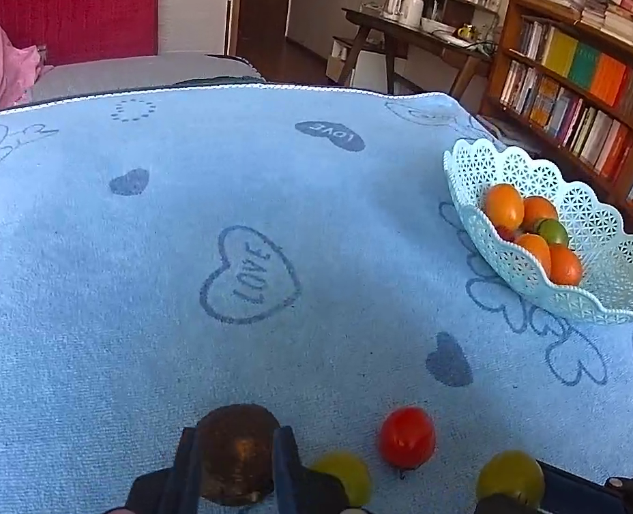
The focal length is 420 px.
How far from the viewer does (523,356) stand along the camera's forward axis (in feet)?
0.80

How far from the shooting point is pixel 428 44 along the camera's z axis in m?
1.76

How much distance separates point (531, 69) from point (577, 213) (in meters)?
1.62

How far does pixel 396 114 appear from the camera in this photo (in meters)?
0.52

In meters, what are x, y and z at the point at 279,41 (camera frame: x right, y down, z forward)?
(-0.340, -2.756, 4.819)

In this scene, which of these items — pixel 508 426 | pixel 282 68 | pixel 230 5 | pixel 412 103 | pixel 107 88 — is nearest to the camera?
pixel 508 426

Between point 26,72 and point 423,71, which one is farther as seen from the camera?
point 423,71

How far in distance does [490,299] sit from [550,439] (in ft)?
0.35

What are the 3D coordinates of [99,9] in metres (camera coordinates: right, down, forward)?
(-1.338, -1.785, 2.237)

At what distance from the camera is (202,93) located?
0.47 m

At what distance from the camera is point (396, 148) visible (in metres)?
0.43

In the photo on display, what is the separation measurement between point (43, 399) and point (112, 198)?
162 mm

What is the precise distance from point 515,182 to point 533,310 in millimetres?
154

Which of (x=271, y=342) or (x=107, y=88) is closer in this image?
(x=271, y=342)

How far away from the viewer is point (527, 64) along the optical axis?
1.55 m

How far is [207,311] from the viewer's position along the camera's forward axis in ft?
0.70

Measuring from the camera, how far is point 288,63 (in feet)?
12.49

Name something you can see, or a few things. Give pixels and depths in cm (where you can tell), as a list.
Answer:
- blue towel [78,320]: 18.8 cm
- basket [604,238]
- dark brown fruit [239,454]: 13.3 cm
